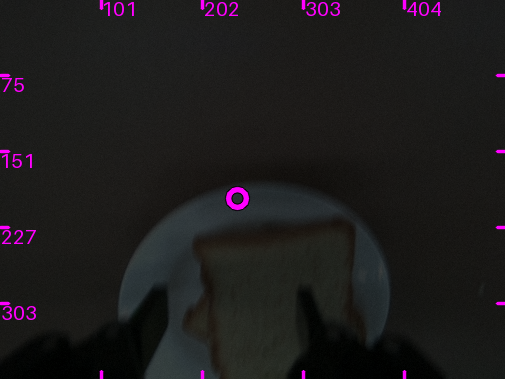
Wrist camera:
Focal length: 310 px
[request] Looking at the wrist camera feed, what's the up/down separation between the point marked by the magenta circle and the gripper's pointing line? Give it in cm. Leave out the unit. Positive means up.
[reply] 4.7
